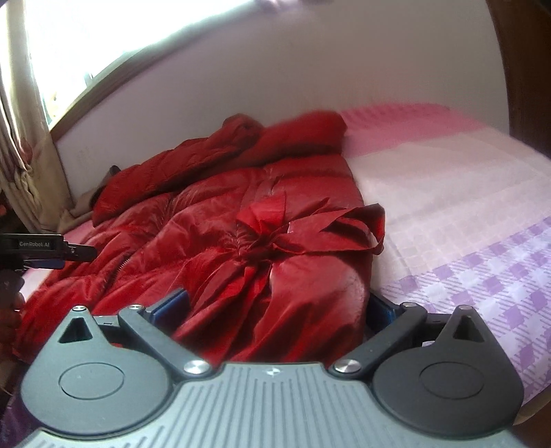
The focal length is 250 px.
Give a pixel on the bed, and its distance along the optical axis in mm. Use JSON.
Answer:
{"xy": [465, 193], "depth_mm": 207}

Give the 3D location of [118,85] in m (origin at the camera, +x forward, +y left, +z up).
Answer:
(0.610, 0.485, 0.466)

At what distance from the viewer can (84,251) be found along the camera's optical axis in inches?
9.56

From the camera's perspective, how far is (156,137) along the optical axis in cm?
70.5

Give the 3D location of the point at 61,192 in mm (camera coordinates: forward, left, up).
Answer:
(841, 916, 181)

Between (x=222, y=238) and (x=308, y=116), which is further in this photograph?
(x=308, y=116)

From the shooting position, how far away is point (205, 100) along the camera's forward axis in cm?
62.8

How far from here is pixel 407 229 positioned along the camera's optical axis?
20.0cm

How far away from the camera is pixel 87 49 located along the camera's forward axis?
0.63 meters

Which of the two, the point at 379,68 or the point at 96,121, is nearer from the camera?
the point at 379,68

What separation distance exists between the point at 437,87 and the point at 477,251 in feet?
1.96

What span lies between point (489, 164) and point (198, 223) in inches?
13.44

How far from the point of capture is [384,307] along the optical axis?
9.9cm

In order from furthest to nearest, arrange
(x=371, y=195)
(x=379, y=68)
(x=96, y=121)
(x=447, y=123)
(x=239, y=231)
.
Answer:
(x=96, y=121), (x=379, y=68), (x=447, y=123), (x=371, y=195), (x=239, y=231)

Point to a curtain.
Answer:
[20,130]

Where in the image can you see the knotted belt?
[292, 234]

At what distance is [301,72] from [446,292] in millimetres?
610

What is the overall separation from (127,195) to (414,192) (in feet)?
1.51

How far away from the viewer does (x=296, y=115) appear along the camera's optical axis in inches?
24.60

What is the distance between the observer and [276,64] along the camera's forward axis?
1.821ft
